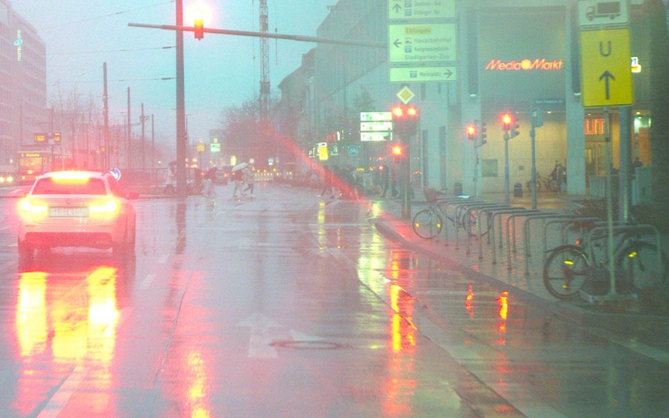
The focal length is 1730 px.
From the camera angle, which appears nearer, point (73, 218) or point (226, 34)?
point (73, 218)

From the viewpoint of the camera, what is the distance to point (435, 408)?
51.2 m

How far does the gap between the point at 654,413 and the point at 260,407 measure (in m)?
32.3

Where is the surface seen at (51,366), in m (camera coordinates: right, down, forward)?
(-4.74, 2.62, 28.98)

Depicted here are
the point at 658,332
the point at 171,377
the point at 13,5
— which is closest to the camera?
the point at 658,332

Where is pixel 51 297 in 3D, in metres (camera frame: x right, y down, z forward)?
(-4.72, 1.48, 28.83)

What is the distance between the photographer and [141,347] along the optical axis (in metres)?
29.0

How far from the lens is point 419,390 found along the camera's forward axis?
2020 inches

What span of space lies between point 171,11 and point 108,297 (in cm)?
2298

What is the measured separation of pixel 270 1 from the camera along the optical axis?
5101 centimetres

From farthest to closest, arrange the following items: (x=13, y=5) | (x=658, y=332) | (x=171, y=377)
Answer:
(x=13, y=5) > (x=171, y=377) > (x=658, y=332)

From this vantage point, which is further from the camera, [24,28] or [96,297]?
[24,28]

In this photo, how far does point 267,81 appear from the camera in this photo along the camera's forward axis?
168 feet

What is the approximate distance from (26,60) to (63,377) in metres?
23.7

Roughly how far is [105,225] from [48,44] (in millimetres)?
23223

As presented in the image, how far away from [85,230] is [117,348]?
2.05 meters

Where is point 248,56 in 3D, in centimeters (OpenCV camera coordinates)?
(-253, -447, 5109)

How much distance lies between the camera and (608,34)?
19.8m

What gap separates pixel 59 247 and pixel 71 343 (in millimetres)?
1609

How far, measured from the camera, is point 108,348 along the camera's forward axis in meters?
28.8

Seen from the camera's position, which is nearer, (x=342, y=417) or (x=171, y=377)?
(x=171, y=377)

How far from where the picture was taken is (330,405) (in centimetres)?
5126

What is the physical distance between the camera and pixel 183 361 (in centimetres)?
2901
